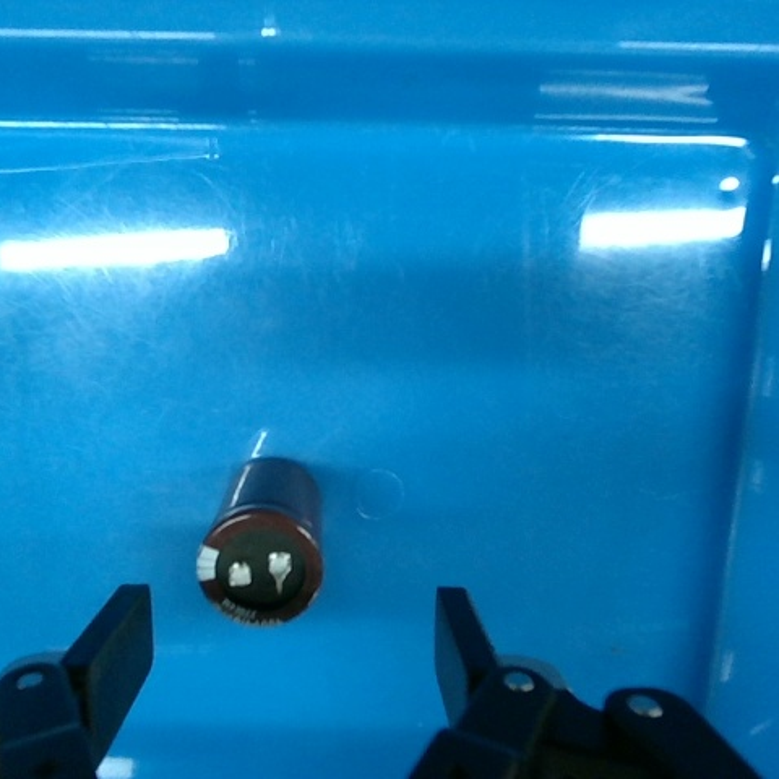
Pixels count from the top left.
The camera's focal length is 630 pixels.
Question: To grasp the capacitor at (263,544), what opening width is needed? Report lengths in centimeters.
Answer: Something like 2.6 centimeters.

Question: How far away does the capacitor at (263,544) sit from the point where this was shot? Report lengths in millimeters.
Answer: Roughly 142 millimeters.

